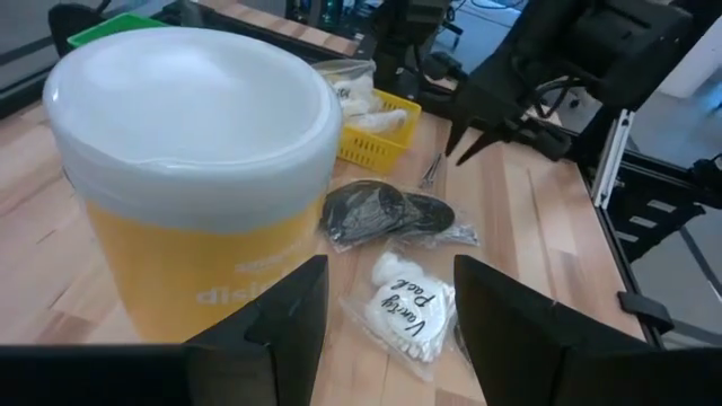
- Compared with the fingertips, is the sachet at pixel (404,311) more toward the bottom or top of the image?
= Bottom
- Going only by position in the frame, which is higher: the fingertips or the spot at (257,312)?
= The fingertips
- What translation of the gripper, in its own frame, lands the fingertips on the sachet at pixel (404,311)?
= Right: 24 millimetres; down: 135 millimetres; forward: 165 millimetres
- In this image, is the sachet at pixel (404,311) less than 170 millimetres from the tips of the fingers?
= No
